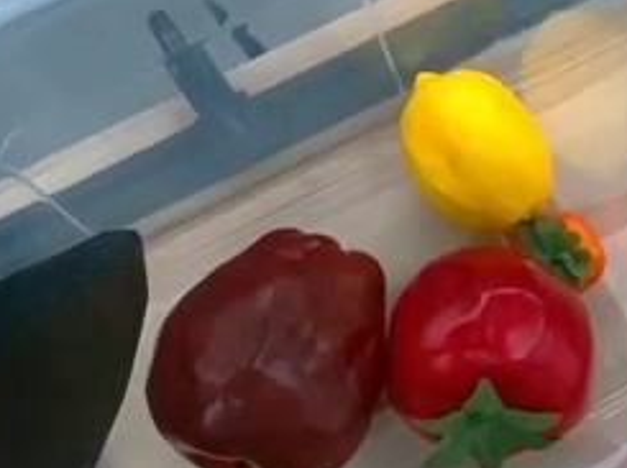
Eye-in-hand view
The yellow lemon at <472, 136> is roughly 5.0cm across.
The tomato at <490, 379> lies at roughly 25.5cm from the camera.
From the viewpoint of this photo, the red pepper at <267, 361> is 25.8cm away.
